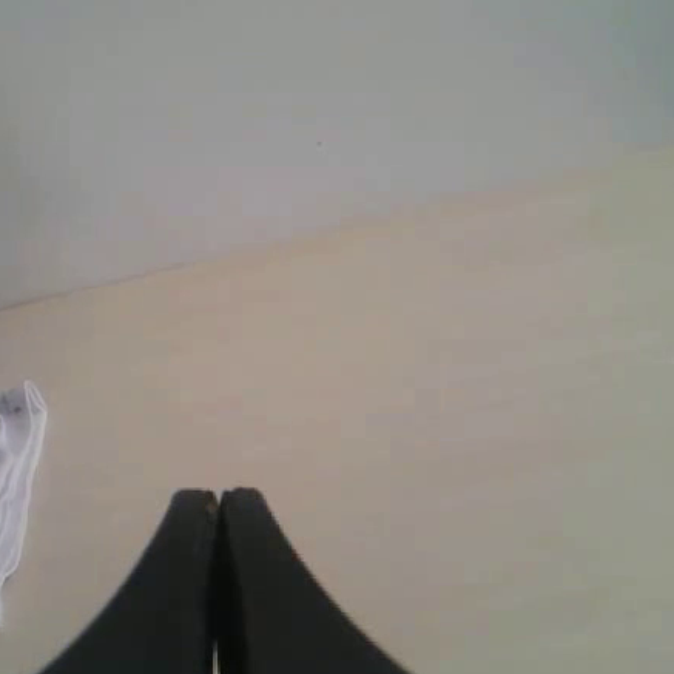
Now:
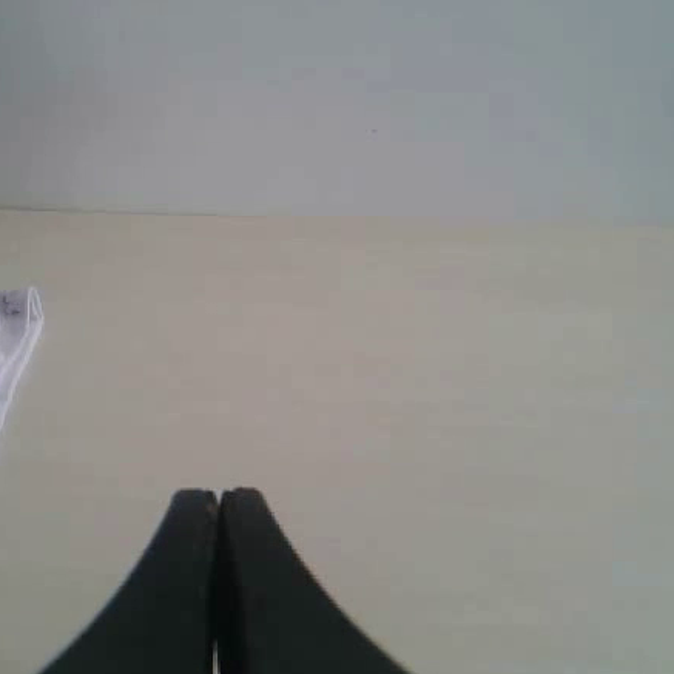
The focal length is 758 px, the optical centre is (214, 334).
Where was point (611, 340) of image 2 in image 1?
[599, 281]
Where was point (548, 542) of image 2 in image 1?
[579, 500]
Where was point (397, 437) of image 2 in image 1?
[409, 433]
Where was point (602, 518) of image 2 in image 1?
[628, 462]
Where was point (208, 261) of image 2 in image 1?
[193, 309]
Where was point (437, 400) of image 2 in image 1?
[440, 386]
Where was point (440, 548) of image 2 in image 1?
[474, 534]
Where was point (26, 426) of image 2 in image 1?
[50, 518]
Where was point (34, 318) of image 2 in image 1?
[37, 410]
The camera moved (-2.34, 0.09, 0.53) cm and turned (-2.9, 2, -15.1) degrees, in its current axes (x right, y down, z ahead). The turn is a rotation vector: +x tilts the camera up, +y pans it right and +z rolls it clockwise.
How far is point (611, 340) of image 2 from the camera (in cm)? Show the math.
Match in image 1: (599, 281)
Lens distortion: small
Corrected for the turn = (599, 281) rotated by (2.9, -2, 15.1) degrees = (573, 341)
Disparity in x = 573 - 611 = -38 px
Pixels from centre = 573 - 214 = 359 px
Depth = (focal length * move right - pixels from centre * move ahead) / disparity = (758 * (-2.34) - 359 * 0.53) / (-38) = (-1773.72 - 190.27) / (-38) = -1963.99 / (-38) = 51.7 cm
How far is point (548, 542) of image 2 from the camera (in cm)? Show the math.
Match in image 1: (579, 500)
Lens distortion: small
Corrected for the turn = (579, 500) rotated by (2.9, -2, 15.1) degrees = (494, 542)
Disparity in x = 494 - 548 = -54 px
Pixels from centre = 494 - 214 = 280 px
Depth = (focal length * move right - pixels from centre * move ahead) / disparity = (758 * (-2.34) - 280 * 0.53) / (-54) = (-1773.72 - 148.4) / (-54) = -1922.12 / (-54) = 35.6 cm
